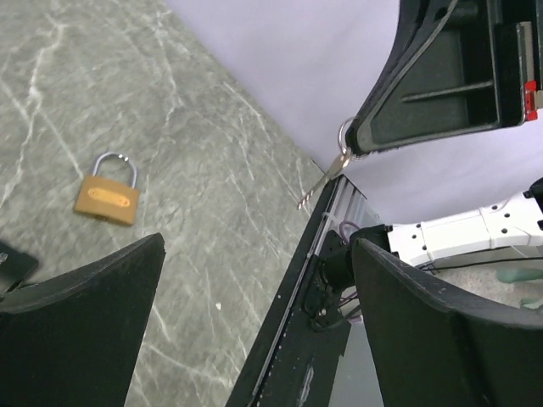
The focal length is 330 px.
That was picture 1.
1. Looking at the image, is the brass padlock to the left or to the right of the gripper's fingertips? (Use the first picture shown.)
left
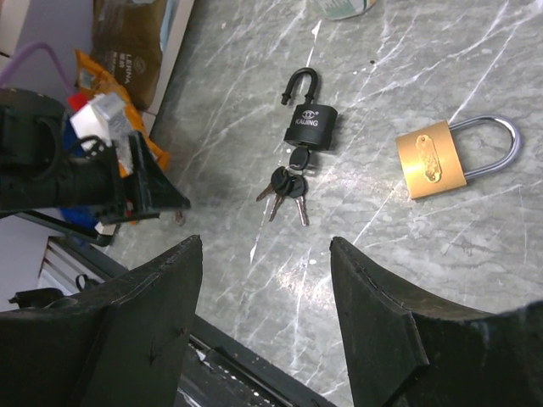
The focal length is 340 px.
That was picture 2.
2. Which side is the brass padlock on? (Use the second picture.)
right
